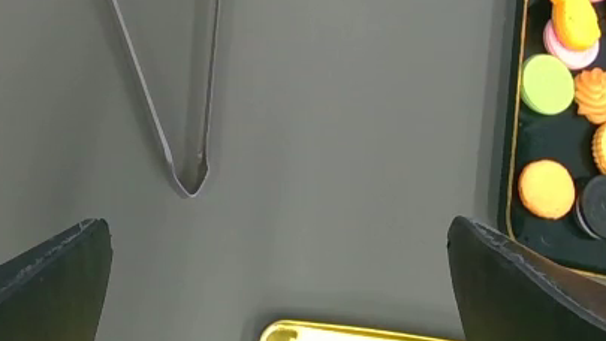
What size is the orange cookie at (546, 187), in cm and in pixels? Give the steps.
Actual size ≈ 4.0 cm
Endpoints: (546, 160), (546, 217)
Apparent size = 217 - 160 = 57 px
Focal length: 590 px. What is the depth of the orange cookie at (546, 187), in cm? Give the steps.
Depth = focal length * actual size / apparent size = 590 * 4.0 / 57 = 41.4 cm
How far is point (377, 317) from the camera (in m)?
0.372
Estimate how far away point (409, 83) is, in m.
0.406
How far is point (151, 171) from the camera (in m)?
0.353
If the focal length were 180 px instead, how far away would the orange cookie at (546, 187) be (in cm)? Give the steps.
Depth = focal length * actual size / apparent size = 180 * 4.0 / 57 = 12.6 cm
